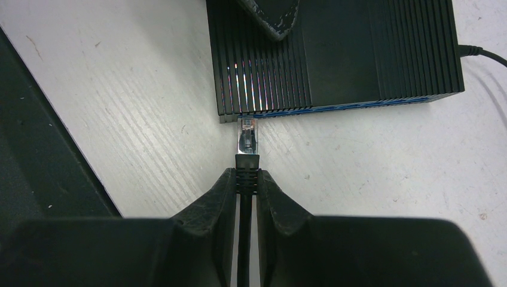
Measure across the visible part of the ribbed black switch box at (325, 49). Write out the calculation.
Physical size ≈ 13.7 cm
Edge pixels: (213, 61), (456, 37)
Apparent size = √((456 - 213)² + (61 - 37)²) = 244 px
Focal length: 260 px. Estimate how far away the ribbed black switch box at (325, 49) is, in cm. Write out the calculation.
Depth = focal length × physical size / apparent size = 260 × 13.7 / 244 = 14.6 cm
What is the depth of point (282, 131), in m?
0.163
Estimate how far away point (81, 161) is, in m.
0.153
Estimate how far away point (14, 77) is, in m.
0.153
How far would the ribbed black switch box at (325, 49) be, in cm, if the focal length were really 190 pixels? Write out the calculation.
Depth = focal length × physical size / apparent size = 190 × 13.7 / 244 = 10.7 cm
